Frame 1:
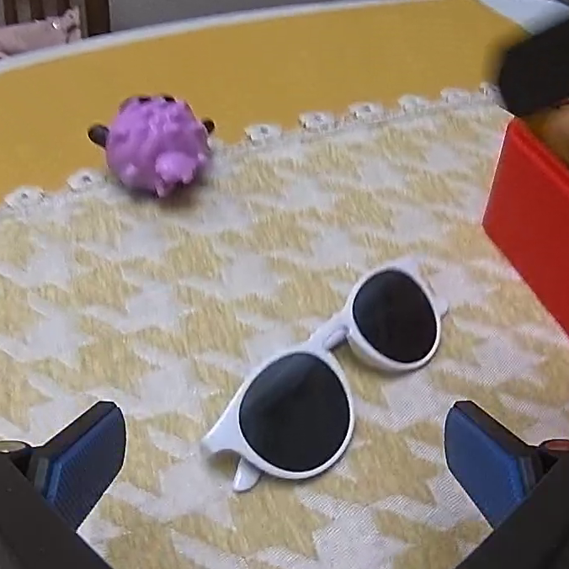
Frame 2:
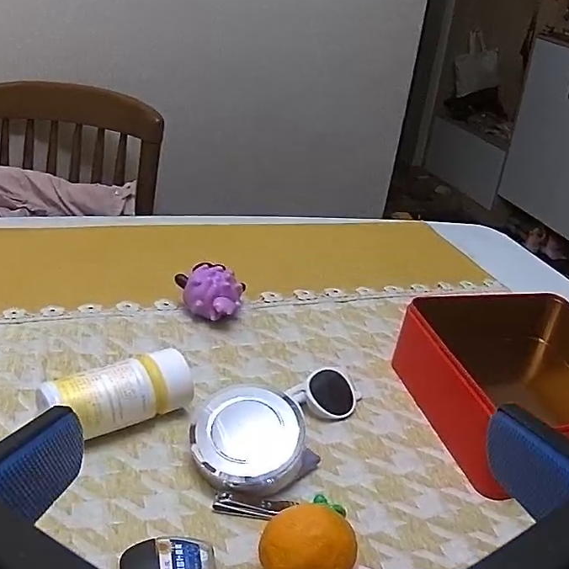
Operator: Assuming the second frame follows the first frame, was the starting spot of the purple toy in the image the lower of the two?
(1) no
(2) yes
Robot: 1
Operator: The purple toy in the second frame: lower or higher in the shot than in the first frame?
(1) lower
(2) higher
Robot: 1
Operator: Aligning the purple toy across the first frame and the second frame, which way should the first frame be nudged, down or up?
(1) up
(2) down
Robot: 2
